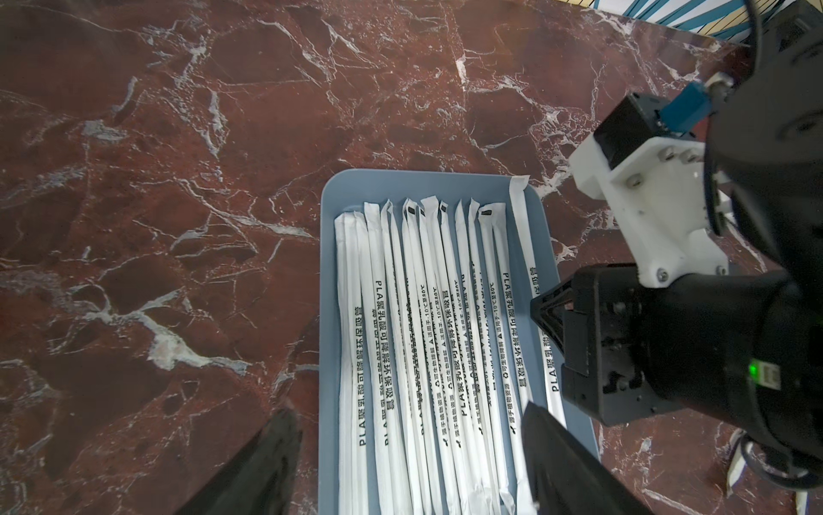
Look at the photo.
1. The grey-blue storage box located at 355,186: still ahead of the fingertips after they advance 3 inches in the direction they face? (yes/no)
Yes
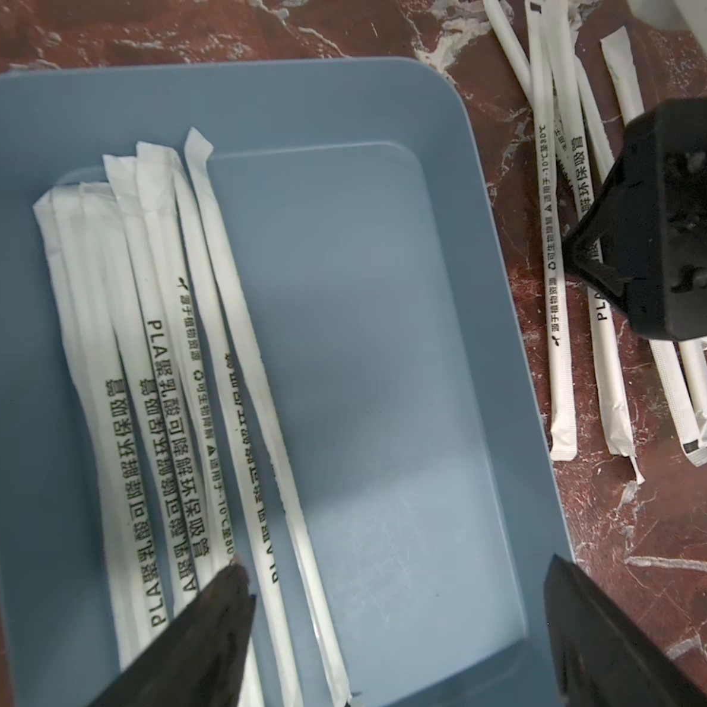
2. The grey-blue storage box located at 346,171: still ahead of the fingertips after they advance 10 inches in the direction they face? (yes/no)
No
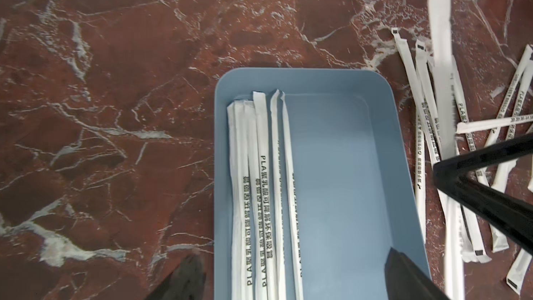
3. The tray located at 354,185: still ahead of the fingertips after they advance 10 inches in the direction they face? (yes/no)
No
